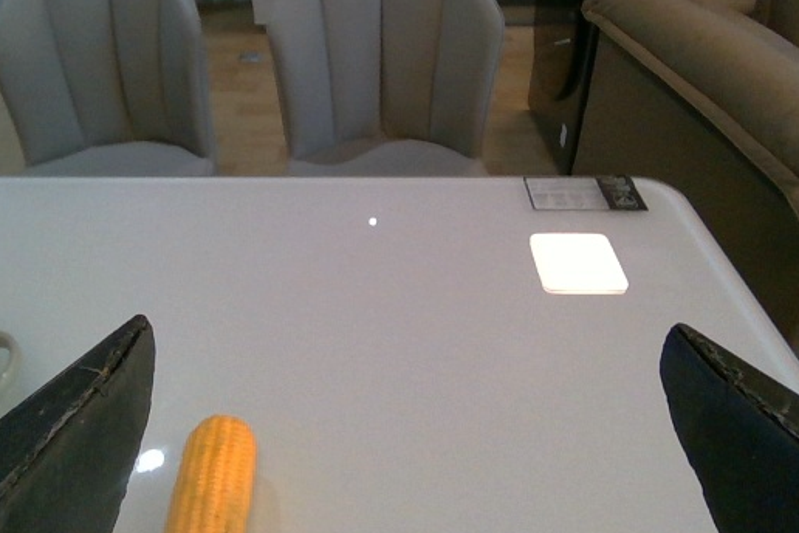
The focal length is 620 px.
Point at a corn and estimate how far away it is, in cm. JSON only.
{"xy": [209, 499], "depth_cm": 37.4}
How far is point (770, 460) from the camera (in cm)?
7.7
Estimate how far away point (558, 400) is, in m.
0.512
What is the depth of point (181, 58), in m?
1.269
